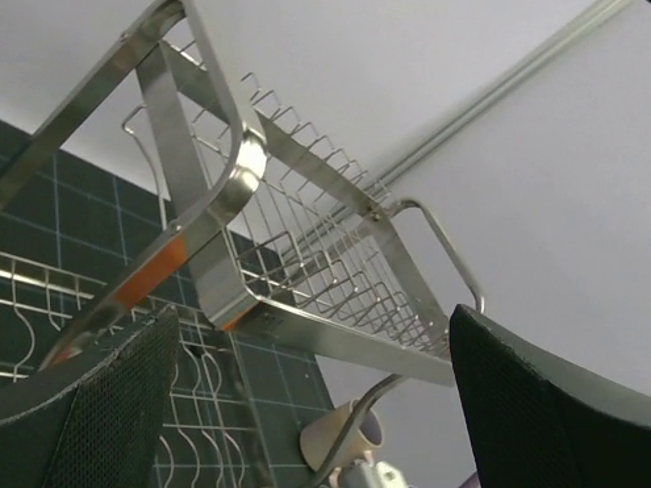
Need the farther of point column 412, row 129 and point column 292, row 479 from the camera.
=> I think point column 412, row 129.
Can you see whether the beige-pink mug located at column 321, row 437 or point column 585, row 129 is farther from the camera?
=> Point column 585, row 129 is more distant.
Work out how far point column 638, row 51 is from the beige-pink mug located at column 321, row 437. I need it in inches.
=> About 35.1 in apart.
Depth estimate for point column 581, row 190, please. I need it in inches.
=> Looks like 36.8 in.
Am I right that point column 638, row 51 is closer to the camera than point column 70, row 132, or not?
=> no
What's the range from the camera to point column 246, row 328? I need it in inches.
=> Roughly 11.3 in.
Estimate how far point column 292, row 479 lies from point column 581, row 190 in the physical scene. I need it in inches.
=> ~27.9 in
